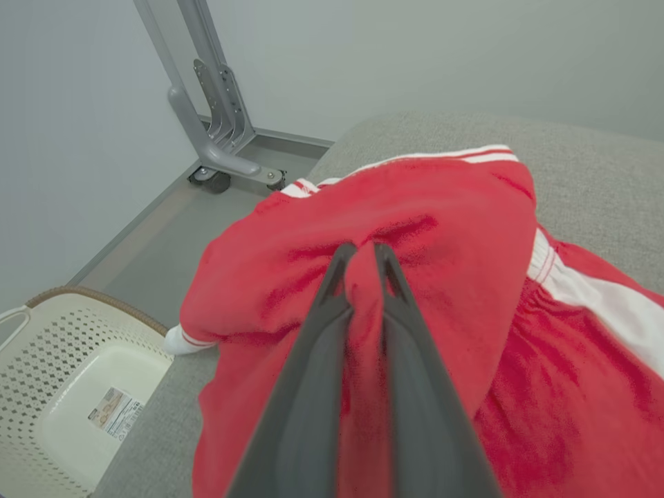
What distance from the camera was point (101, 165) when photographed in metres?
0.575

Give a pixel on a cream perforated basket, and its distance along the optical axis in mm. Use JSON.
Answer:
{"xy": [43, 388], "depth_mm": 482}

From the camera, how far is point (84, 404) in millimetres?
495

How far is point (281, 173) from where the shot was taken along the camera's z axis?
793 mm

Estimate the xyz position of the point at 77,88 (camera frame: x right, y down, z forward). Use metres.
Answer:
(-0.382, -0.241, 0.508)

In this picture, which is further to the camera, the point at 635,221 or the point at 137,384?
the point at 137,384

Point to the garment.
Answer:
[465,235]

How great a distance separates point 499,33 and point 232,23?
1.742 feet

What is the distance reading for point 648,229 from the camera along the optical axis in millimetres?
205

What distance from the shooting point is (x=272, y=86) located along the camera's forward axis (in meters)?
0.781

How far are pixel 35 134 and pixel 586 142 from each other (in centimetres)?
67.8

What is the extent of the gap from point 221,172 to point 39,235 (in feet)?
1.339

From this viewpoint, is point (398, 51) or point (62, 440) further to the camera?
point (398, 51)

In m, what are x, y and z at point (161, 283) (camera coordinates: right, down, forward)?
(-0.348, 0.070, 0.710)

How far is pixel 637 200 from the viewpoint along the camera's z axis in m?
0.223

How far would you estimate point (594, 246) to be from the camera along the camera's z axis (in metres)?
0.205

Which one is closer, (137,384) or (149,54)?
(137,384)

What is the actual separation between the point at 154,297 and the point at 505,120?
2.192 feet

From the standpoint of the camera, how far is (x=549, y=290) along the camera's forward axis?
0.150 m
